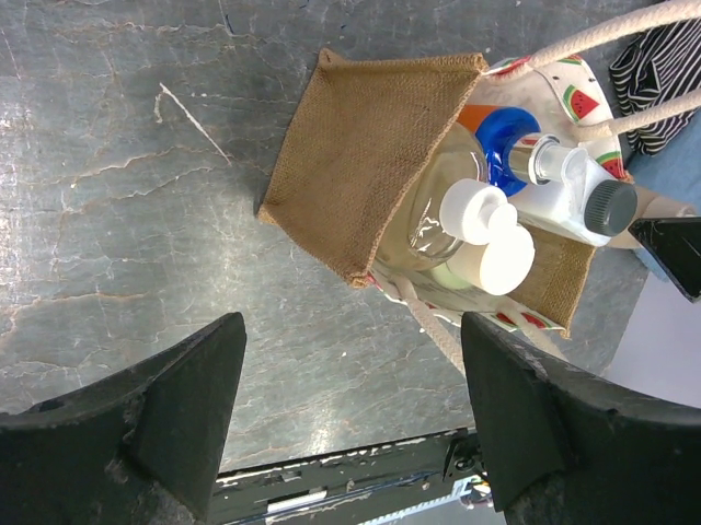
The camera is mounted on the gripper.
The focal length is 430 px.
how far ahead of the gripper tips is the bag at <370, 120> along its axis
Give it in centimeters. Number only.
15.4
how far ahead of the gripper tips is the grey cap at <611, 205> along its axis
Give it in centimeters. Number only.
11.3
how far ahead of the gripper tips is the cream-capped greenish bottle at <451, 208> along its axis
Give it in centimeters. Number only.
7.4
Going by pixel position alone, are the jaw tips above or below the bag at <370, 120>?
below
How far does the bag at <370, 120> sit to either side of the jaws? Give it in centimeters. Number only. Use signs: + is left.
-1.2
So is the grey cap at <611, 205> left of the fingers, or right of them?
right
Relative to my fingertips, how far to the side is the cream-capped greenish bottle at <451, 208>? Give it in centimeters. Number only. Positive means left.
-5.0
